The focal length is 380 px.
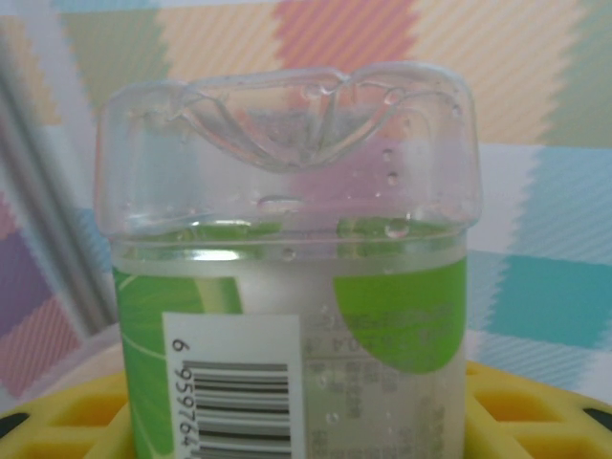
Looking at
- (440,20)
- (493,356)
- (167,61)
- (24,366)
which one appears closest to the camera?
(440,20)

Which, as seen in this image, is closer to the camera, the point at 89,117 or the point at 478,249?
the point at 478,249

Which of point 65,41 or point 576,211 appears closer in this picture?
point 576,211

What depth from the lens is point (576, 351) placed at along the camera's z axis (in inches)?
12.54

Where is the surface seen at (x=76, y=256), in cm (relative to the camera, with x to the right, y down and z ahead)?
(-24.4, 2.8, 40.4)

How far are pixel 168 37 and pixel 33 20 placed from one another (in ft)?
0.39

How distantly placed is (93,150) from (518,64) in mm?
346

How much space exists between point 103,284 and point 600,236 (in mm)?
481

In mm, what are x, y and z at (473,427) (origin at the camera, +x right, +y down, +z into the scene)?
(29, 33, 63)

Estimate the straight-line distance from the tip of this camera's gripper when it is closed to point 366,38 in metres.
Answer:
0.22

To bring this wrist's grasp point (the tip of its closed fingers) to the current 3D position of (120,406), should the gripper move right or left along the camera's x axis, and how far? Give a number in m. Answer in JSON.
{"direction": "left", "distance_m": 0.034}

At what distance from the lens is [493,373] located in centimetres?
7.6

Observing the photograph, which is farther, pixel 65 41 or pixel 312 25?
pixel 65 41

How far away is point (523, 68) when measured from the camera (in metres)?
0.22

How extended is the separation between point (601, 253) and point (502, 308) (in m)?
0.08

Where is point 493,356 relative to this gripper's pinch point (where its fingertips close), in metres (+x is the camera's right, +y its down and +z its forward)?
(0.179, 0.081, 0.253)

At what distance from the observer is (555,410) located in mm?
64

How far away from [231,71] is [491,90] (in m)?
0.18

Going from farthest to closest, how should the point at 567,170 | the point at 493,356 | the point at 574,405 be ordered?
the point at 493,356, the point at 567,170, the point at 574,405

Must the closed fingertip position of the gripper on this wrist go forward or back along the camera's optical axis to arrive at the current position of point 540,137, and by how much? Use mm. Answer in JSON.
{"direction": "forward", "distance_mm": 147}

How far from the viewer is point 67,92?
319 mm

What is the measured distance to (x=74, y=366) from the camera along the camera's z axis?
268 mm

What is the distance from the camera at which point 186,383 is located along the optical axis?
0.167 ft

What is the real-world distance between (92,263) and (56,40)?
230 mm

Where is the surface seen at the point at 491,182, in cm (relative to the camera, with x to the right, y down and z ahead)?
(13.5, -3.4, 26.4)

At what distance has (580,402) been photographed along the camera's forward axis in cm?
6.5

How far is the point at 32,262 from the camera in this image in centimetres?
38.1
